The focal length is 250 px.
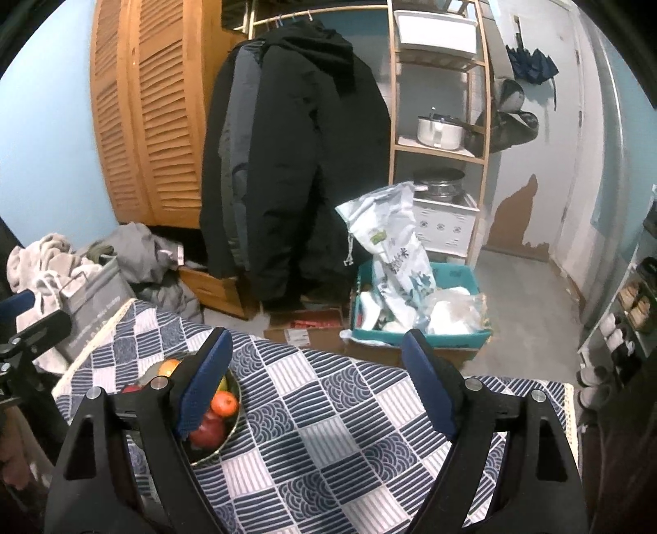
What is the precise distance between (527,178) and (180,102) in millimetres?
1785

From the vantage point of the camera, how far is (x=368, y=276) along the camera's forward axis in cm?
70.6

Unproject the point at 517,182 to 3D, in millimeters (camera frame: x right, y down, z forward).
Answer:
(1224, -513, 1138)

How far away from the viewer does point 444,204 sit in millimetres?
641

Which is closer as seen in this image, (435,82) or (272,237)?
(272,237)

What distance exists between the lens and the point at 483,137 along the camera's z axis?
1.918 feet

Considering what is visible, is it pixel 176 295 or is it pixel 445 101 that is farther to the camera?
pixel 176 295

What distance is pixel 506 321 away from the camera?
94.0 cm

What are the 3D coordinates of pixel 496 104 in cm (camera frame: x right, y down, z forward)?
(54.0, -48.6, 50.4)

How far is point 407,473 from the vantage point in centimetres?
27.9

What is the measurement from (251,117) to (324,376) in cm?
58.0

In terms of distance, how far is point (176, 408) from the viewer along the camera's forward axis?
6.2 centimetres

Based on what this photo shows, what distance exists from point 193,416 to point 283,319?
887 millimetres

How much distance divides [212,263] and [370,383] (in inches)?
22.94

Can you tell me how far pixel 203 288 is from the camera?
3.275ft

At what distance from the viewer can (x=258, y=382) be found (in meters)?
0.425

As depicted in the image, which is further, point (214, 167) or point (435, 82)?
point (435, 82)
